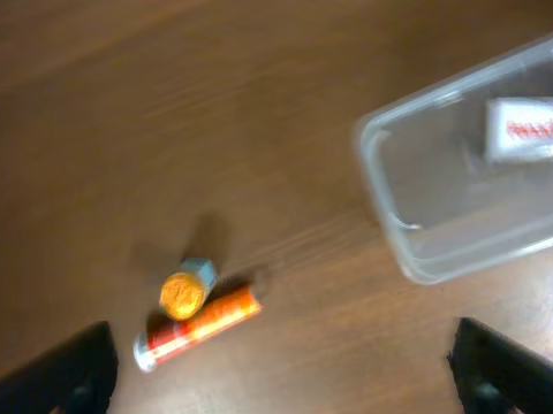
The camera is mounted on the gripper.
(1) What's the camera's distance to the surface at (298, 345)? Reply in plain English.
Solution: Roughly 39.3 centimeters from the viewpoint.
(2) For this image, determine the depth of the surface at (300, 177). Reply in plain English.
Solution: Estimated at 36.8 centimeters.
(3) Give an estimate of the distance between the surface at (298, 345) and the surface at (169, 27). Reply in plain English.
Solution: Around 34.4 centimeters.
